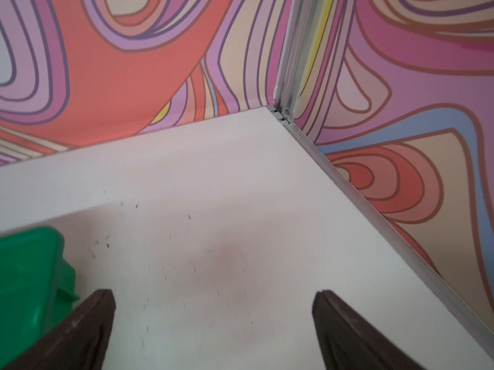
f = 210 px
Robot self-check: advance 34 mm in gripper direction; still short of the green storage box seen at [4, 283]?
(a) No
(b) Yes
(b) Yes
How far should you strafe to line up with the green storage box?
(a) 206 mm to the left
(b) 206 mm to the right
(a) 206 mm to the left
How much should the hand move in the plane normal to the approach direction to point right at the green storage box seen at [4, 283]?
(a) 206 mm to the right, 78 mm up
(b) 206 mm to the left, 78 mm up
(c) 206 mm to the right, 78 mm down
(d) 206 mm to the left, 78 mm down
(d) 206 mm to the left, 78 mm down
